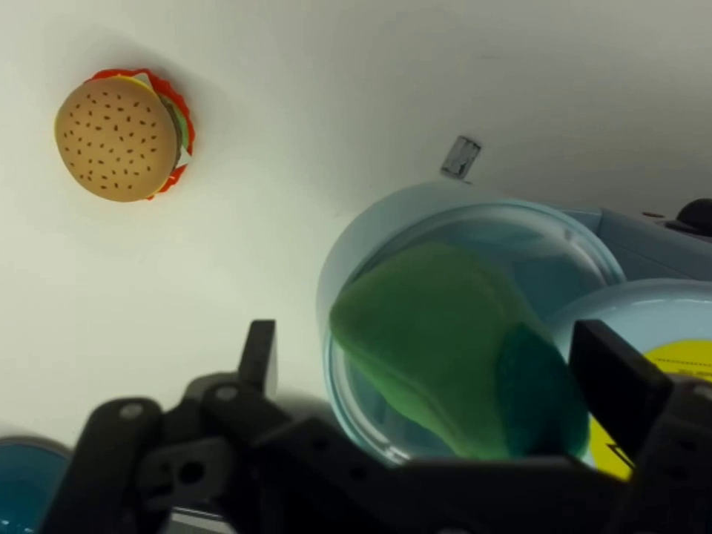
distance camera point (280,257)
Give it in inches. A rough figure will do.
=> 15
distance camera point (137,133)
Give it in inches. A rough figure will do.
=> 11
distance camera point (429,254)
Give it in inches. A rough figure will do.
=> 7
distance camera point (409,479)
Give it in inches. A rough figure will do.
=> 3
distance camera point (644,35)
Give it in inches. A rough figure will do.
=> 15
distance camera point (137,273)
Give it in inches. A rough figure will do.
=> 14
